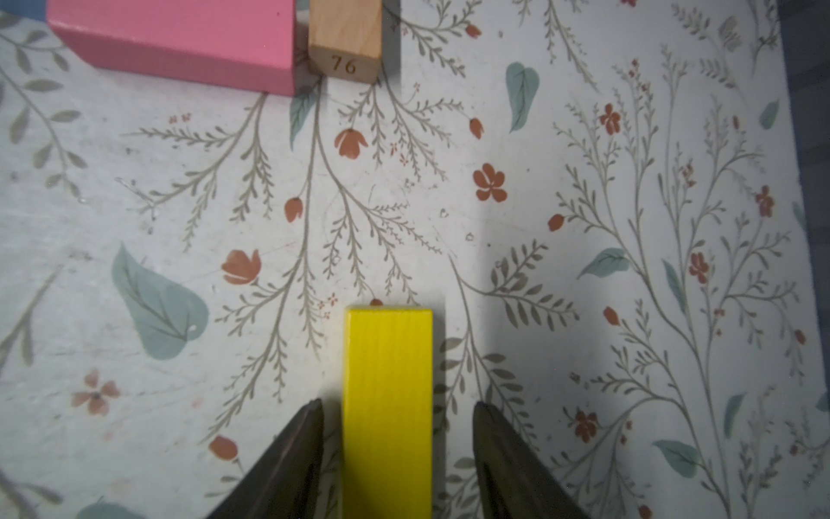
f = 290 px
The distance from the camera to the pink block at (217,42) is 3.4 in.
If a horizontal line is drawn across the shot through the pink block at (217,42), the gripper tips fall below it.
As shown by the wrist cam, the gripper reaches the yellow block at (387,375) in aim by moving up.
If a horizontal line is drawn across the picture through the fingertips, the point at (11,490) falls below it.
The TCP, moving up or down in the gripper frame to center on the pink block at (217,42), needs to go 4.0 in up.
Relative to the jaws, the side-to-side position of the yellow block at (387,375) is 0.2 in to the left.
